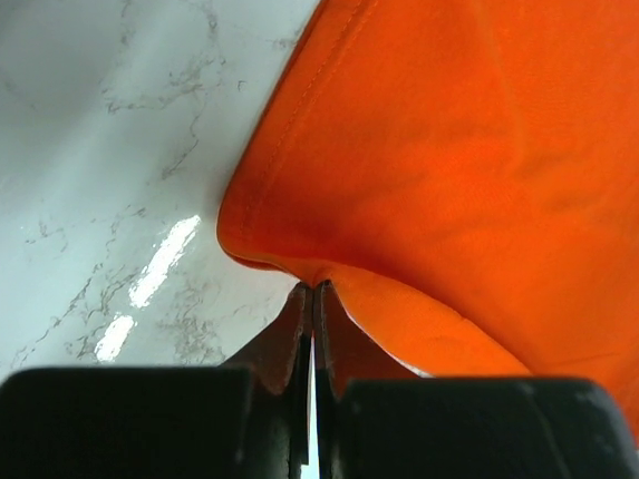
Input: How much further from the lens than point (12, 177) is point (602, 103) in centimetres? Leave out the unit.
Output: 14
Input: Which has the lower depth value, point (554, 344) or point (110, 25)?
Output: point (110, 25)
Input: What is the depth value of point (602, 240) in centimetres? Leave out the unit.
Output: 34
